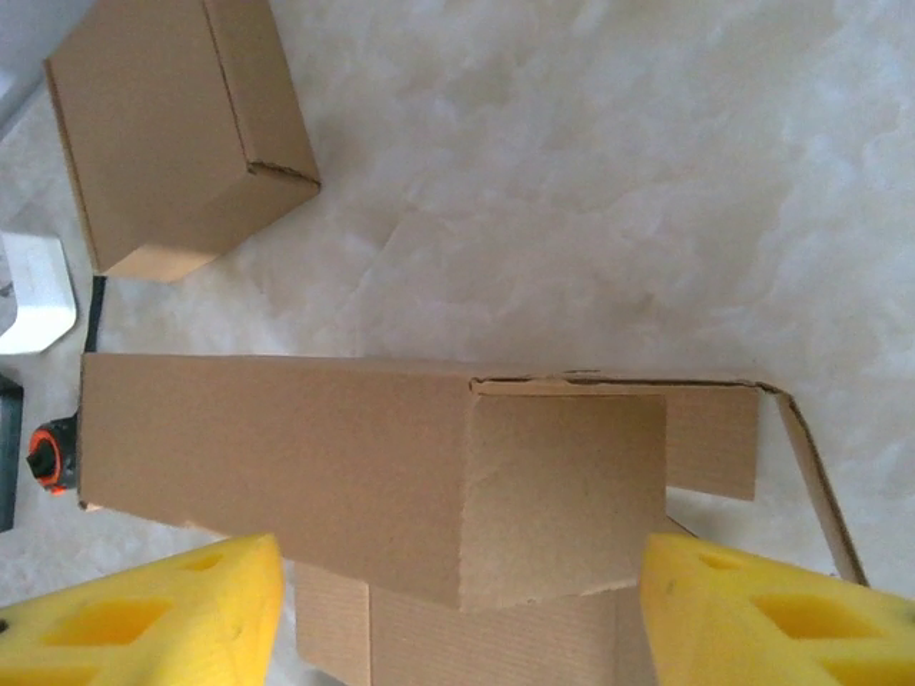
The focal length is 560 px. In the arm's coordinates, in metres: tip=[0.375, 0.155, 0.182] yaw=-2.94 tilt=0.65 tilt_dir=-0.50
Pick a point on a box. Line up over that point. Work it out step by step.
Box: at (186, 139)
Going straight down, the gripper lands at: (534, 507)
Offset right in the picture ≈ -0.236 m
Offset up in the picture ≈ 0.140 m
Picture right, in the arm's axes = (cos(yaw), sin(yaw)) = (cos(-2.94), sin(-2.94)) = (-0.980, -0.200)
Picture up, in the arm's axes = (-sin(yaw), cos(yaw)) = (0.200, -0.980)
Move = offset right × picture right + offset up × picture up = -0.236 × (-0.980, -0.200) + 0.140 × (0.200, -0.980) = (0.259, -0.090) m
Target = tip + move = (0.375, 0.155) + (0.259, -0.090) = (0.634, 0.065) m
Length of the move = √(0.259² + (-0.090)²) = 0.274 m
Lined up before the move (within 0.02 m)? 0.274 ≥ 0.02, so no
